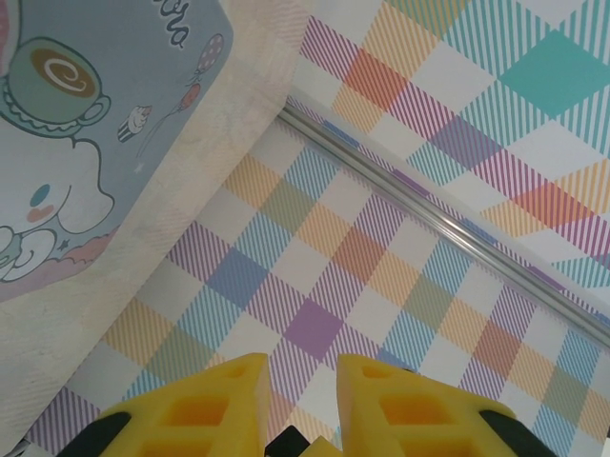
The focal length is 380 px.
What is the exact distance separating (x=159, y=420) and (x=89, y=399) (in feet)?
2.265

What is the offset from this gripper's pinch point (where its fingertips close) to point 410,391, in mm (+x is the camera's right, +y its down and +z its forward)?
(20, -5, -23)

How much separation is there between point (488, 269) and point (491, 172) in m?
0.284

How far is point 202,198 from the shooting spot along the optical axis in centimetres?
61.0

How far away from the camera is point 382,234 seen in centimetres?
78.8

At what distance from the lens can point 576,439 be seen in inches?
29.93

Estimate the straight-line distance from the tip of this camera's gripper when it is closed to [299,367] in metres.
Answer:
0.643

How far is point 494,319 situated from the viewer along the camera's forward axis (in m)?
0.790

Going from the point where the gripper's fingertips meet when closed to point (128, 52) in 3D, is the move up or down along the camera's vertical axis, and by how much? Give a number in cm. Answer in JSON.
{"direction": "up", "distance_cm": 8.5}

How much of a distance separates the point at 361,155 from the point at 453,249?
0.286m

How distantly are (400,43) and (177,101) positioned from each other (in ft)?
1.478

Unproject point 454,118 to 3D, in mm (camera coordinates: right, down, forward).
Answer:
(236, -170, 568)

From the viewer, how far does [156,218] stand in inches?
18.30

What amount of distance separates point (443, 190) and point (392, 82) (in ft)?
0.861

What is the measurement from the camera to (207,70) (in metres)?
0.156

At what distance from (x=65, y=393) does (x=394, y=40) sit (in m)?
0.744

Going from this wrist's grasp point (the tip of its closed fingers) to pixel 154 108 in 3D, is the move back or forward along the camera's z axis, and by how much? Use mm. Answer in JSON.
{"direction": "forward", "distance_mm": 44}

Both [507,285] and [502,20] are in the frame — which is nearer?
[502,20]

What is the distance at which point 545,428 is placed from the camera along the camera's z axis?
75.4 centimetres

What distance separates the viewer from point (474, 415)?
0.061 meters

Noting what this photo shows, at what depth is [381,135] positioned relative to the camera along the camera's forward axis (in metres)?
0.698

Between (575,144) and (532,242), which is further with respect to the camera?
(532,242)

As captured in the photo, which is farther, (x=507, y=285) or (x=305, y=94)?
(x=507, y=285)

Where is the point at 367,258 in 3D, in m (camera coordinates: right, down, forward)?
(0.139, 0.059, 0.770)

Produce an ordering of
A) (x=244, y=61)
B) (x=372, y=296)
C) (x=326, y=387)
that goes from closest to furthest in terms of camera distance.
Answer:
(x=244, y=61) → (x=326, y=387) → (x=372, y=296)

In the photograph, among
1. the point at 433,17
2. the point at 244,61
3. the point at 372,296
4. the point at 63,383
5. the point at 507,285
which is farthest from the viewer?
the point at 507,285

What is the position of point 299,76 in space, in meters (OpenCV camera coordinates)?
(0.000, -0.279, 0.680)
